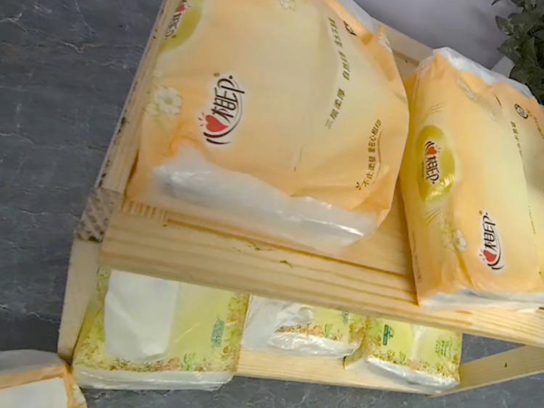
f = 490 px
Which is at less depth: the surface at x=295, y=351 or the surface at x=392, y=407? The surface at x=295, y=351.
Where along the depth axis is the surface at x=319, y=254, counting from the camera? 24.0 cm.
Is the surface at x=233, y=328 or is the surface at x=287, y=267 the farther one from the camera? The surface at x=233, y=328.
